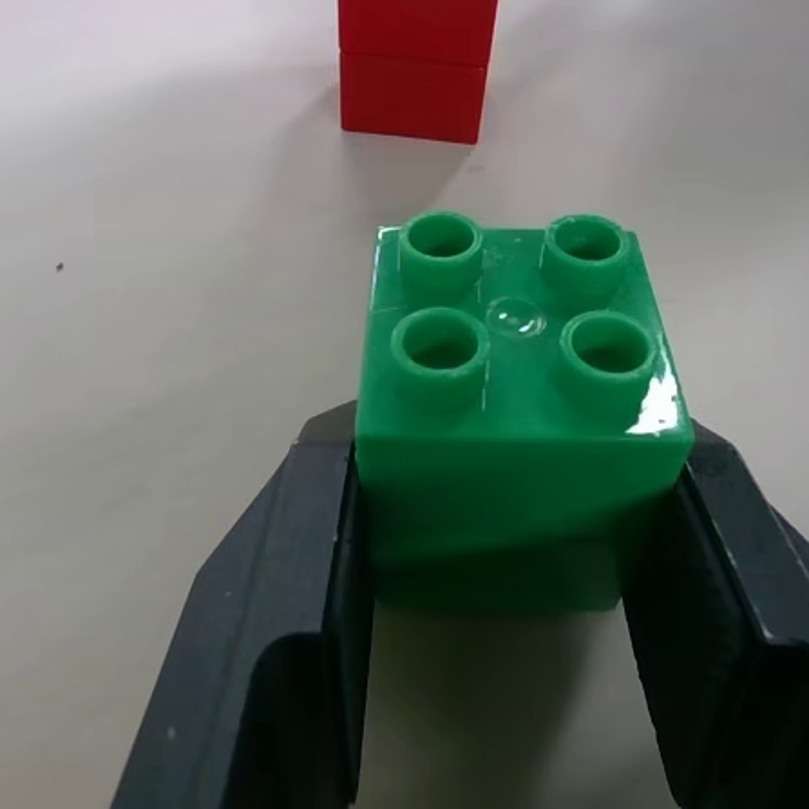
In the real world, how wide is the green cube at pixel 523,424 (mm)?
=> 31 millimeters
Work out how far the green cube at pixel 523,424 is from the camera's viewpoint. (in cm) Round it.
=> 7 centimeters
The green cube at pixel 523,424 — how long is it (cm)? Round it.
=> 5 centimeters
